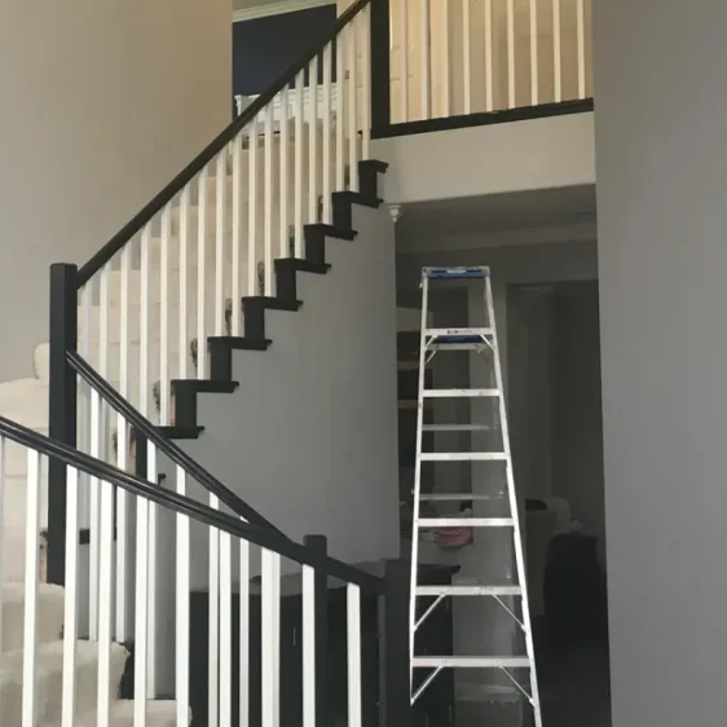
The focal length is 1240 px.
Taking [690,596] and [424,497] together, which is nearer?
[690,596]

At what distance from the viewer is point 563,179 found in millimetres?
5789

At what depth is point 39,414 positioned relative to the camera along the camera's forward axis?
5.13 metres

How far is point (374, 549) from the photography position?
239 inches

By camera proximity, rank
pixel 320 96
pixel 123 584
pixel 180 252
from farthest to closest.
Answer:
pixel 320 96, pixel 180 252, pixel 123 584

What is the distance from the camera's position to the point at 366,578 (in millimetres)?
3378

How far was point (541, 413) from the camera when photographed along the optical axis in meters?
10.2

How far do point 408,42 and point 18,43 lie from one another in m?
1.95

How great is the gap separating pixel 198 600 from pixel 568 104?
2832 millimetres

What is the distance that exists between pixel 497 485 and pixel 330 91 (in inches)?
100

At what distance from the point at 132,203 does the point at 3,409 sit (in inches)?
61.2

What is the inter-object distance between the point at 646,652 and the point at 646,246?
1445 millimetres

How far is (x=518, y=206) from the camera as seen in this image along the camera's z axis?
630cm

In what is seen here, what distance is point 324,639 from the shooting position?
3777mm

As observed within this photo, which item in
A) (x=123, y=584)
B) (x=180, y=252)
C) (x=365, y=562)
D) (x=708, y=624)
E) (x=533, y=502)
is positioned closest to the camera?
(x=123, y=584)

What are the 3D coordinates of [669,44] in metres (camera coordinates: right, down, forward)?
(1.08, -1.13, 4.33)

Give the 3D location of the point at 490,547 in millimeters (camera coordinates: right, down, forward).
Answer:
(716, 1030, 7156)

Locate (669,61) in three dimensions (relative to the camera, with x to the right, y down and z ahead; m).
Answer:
(1.08, -1.07, 4.34)

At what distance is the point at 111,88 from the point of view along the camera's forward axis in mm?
6136

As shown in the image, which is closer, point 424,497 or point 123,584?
point 123,584

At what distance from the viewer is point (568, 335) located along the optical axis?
11.0 meters

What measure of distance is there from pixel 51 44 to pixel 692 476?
3.53m

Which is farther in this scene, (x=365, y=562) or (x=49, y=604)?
(x=365, y=562)
